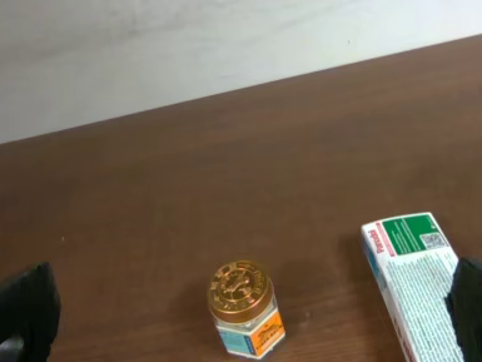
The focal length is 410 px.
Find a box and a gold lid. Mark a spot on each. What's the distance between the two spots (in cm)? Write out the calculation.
Box: pixel (411, 256), depth ~ 26.2 cm
Gold lid: pixel (241, 286), depth ~ 24.1 cm
Gap in the image plane ~ 11.0 cm
Depth gap = 26.2 - 24.1 = 2.1 cm
Straight-line distance = sqrt(gap in the image plane**2 + depth gap**2) = sqrt(11.0**2 + 2.1**2) = 11.2 cm
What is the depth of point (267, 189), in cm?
40.4
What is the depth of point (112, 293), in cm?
33.2
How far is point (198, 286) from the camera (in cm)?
31.8
